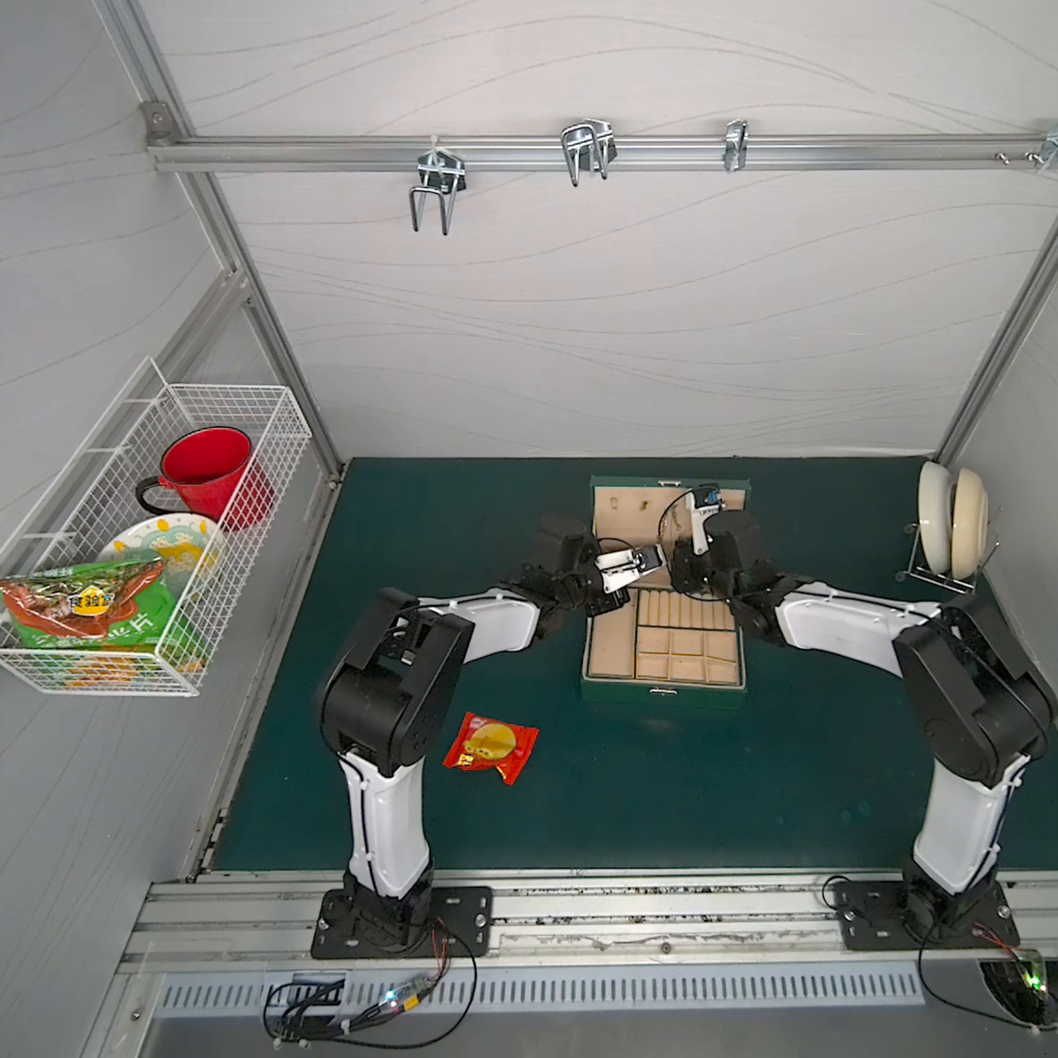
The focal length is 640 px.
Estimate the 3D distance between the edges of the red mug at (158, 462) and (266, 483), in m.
0.11
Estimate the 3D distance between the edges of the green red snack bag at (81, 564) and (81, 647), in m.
0.07
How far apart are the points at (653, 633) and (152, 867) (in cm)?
69.1
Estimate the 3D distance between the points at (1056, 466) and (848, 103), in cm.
60.8
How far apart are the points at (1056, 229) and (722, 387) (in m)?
0.53
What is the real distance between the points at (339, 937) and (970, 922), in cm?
70.1
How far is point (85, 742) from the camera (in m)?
0.68
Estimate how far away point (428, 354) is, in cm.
108.2
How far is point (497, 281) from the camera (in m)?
0.99
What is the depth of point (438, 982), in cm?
71.2
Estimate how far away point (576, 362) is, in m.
1.10
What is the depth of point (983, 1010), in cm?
69.8
